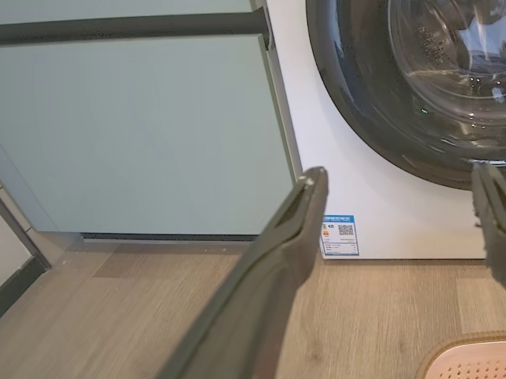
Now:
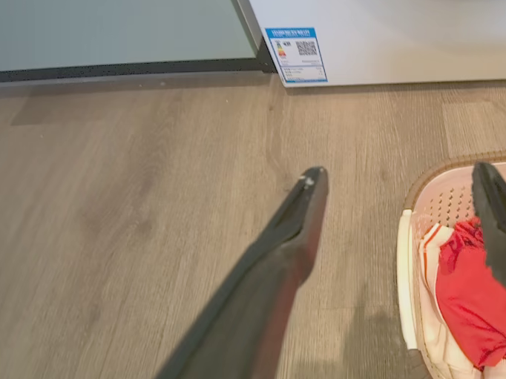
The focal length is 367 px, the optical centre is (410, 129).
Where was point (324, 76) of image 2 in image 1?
[357, 251]
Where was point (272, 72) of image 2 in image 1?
[314, 243]
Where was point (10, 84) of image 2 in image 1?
[99, 240]
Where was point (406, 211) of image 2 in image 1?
out of view
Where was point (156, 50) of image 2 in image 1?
[229, 225]
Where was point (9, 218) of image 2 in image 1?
[74, 363]
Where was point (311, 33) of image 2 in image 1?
[350, 219]
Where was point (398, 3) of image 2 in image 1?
[418, 199]
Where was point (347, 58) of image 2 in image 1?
[377, 237]
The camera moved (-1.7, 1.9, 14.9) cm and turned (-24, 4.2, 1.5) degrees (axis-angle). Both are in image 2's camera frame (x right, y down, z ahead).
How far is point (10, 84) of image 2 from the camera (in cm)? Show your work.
Match in image 1: (99, 240)
Lens distortion: too large to triangulate
Depth by eye ~ 66.2 cm
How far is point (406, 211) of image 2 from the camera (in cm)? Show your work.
Match in image 1: out of view, so can't triangulate
Depth by eye ~ 33.7 cm
